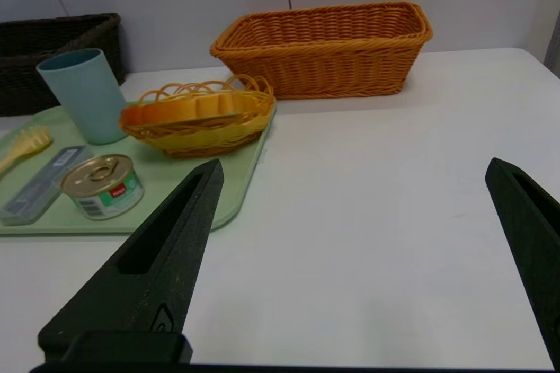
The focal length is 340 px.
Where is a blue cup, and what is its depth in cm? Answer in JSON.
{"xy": [77, 74], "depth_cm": 39.1}
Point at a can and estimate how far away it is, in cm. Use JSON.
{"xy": [100, 184], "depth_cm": 32.6}
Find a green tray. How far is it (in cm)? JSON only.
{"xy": [162, 170], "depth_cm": 39.5}
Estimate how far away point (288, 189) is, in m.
0.351
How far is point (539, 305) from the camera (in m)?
0.086
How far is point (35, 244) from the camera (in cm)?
32.2
